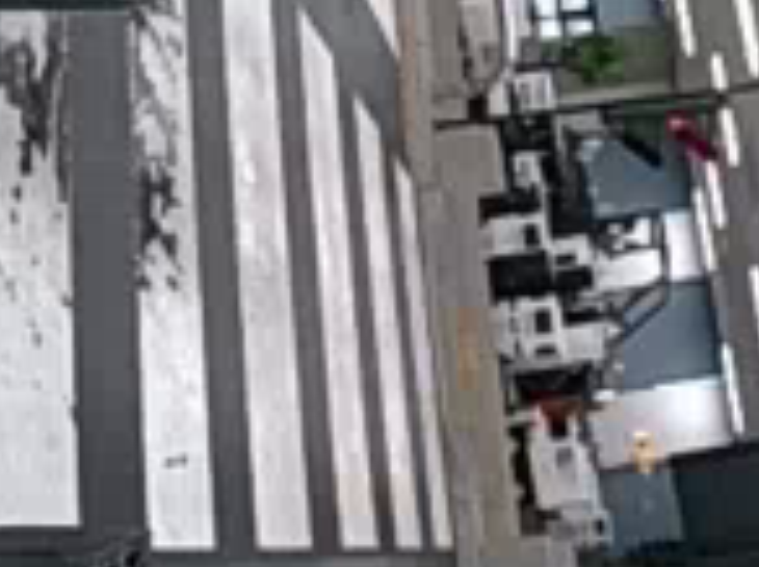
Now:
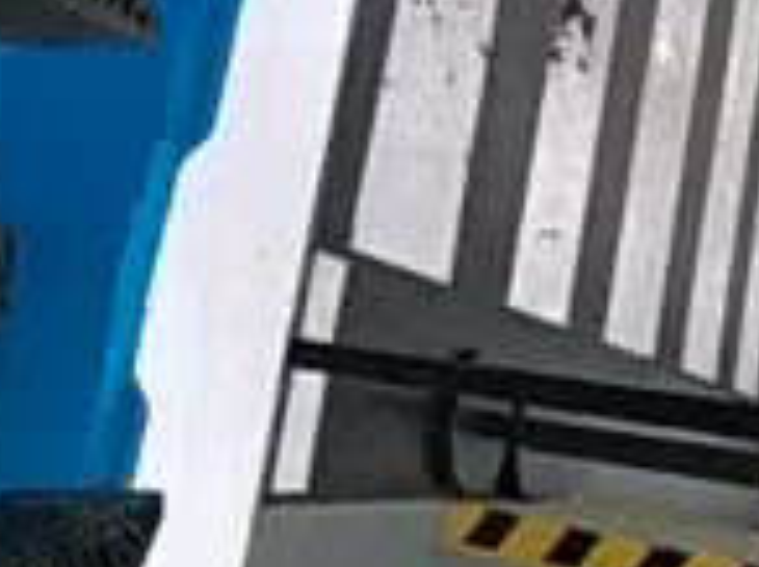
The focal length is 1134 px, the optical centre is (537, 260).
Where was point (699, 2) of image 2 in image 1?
[274, 192]
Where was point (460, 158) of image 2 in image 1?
[64, 415]
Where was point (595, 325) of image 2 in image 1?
[245, 534]
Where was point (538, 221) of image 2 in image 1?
[162, 450]
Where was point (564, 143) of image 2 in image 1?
[171, 365]
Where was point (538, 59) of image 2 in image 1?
[125, 292]
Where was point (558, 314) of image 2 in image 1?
[205, 538]
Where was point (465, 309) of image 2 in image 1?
out of view
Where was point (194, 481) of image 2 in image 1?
out of view
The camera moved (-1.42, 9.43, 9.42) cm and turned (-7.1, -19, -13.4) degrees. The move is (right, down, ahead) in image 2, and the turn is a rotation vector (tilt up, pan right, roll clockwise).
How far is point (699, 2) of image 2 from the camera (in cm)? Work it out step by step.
Same point in image 1: (274, 192)
Lens distortion: small
Corrected for the turn = (274, 192) rotated by (7.1, 19, 13.4) degrees = (690, 36)
Shift in y = 36 − 2 = 34 px
Pixels from centre = 36 − 260 = -224 px
Depth = (focal length × move down − pixels from centre × move ahead) ÷ shift = (1134 × 9.43 − (-224) × 9.42) ÷ 34 = (10693.62 − (-2110.08)) ÷ 34 = 12803.7 ÷ 34 = 376.6 cm
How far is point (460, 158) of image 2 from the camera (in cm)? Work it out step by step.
Same point in image 1: (64, 415)
Lens distortion: small
Corrected for the turn = (64, 415) rotated by (7.1, 19, 13.4) degrees = (458, 205)
Shift in y = 205 − 158 = 47 px
Pixels from centre = 205 − 260 = -55 px
Depth = (focal length × move down − pixels from centre × move ahead) ÷ shift = (1134 × 9.43 − (-55) × 9.42) ÷ 47 = (10693.62 − (-518.1)) ÷ 47 = 11211.72 ÷ 47 = 238.5 cm
